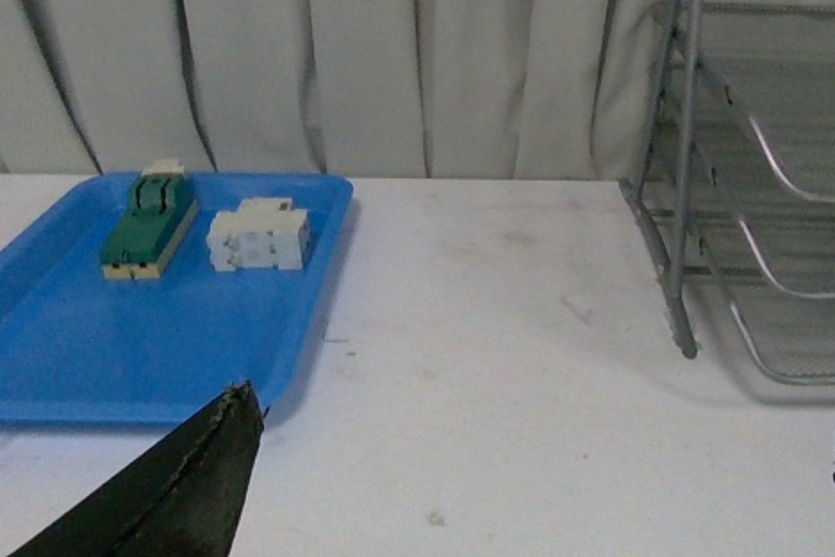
open gripper how much for the white block @ <257, 238> in inches?
Approx. 3.1 in

How much distance lies between the green-topped block @ <150, 225> and the white block @ <257, 238>, point to point in inches?
Approx. 3.9 in

Estimate how far from the lens the white block @ <257, 238> is. (in inches)
Approx. 22.4 in

